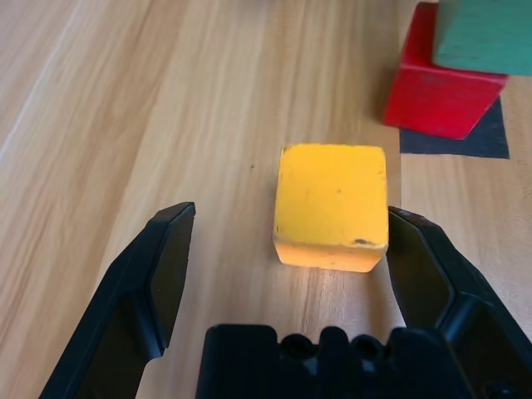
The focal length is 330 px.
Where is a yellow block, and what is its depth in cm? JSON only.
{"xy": [332, 204], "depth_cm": 11.6}
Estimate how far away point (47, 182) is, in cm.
18.8
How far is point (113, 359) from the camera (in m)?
0.069
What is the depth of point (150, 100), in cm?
20.2
